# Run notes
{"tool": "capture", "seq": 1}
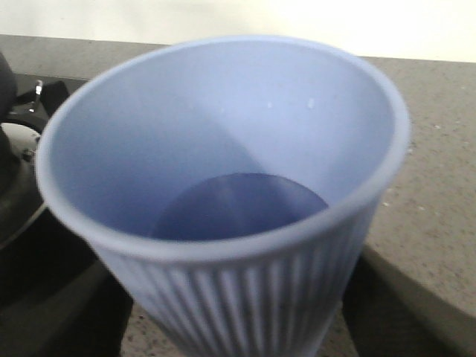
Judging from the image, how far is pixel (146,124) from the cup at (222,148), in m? 0.030 metres
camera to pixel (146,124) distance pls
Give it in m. 0.112 metres
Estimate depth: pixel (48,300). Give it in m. 0.081 metres
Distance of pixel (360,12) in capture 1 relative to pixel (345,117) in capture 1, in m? 0.306 metres
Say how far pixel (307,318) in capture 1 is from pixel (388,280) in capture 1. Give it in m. 0.022 metres
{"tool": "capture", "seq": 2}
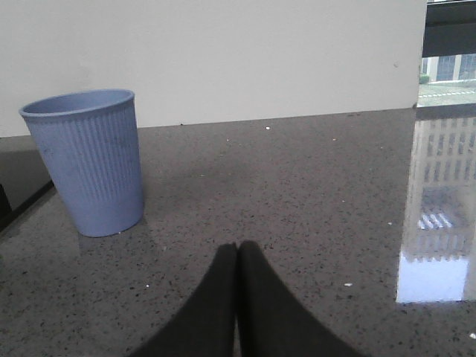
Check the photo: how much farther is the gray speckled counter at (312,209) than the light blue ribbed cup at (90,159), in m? 0.046 metres
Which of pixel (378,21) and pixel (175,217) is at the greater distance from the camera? pixel (378,21)
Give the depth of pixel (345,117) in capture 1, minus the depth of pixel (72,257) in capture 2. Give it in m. -0.172 metres
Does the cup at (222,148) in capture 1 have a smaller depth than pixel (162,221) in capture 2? yes
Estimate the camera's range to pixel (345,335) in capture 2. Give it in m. 0.190 metres
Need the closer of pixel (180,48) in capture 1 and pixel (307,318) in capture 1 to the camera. pixel (307,318) in capture 1
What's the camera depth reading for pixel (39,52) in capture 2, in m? 0.554 metres
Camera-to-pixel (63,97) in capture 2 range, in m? 0.310 metres
